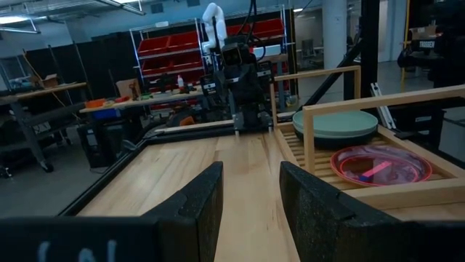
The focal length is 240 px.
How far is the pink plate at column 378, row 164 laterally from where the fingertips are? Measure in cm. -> right 27.0
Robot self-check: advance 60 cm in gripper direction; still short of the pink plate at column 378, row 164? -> No
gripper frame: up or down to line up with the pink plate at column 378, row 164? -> down
